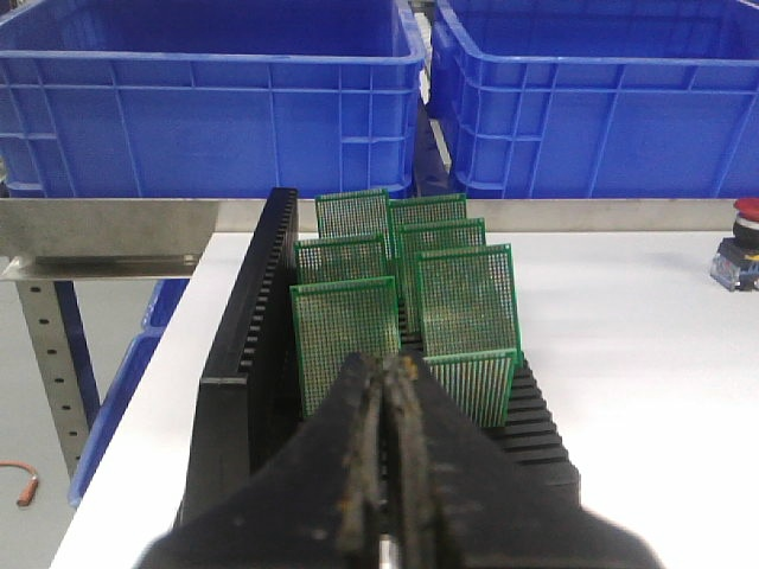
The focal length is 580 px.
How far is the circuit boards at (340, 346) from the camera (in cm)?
32.3
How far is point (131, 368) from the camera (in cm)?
87.6
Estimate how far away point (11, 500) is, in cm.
104.8
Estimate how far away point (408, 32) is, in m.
0.58
